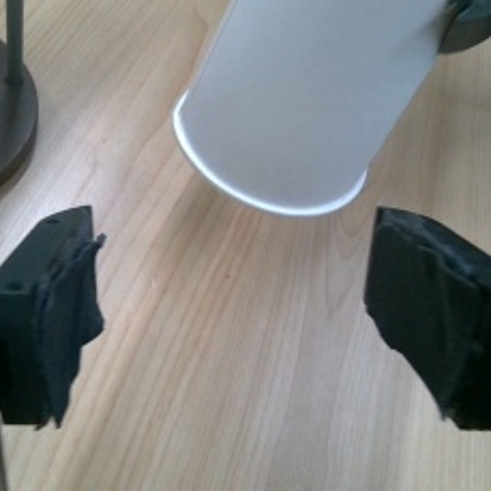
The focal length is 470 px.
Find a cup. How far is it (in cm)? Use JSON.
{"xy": [316, 82], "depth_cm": 13.0}
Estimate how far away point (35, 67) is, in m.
0.235
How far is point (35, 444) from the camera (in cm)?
16.0
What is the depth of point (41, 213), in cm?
19.9
